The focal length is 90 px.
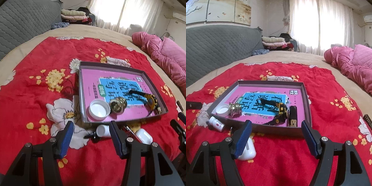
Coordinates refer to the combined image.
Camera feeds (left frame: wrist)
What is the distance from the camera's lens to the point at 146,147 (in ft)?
0.190

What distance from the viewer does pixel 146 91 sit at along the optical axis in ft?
1.026

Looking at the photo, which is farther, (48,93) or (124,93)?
(124,93)

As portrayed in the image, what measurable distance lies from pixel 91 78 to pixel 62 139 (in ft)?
0.795

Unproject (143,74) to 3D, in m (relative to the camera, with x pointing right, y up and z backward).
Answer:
(0.244, 0.096, -0.371)

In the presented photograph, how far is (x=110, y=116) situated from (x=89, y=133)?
2.76 inches

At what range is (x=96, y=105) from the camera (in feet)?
0.704

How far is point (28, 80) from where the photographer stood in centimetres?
22.0

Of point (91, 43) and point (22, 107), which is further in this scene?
point (91, 43)

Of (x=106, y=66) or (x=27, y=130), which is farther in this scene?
(x=106, y=66)

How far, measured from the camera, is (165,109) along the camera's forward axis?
0.242 meters

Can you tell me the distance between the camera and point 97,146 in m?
0.161

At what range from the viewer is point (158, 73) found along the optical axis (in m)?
0.535

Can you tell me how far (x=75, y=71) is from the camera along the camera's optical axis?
304 millimetres

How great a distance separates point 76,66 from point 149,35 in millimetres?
1084

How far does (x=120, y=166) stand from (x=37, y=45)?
2.160 ft

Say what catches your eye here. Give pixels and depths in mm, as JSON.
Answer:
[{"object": "red blanket", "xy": [21, 100], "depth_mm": 177}, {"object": "pink book", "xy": [93, 80], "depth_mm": 288}]

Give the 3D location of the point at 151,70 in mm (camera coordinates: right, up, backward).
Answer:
(391, 163, -485)
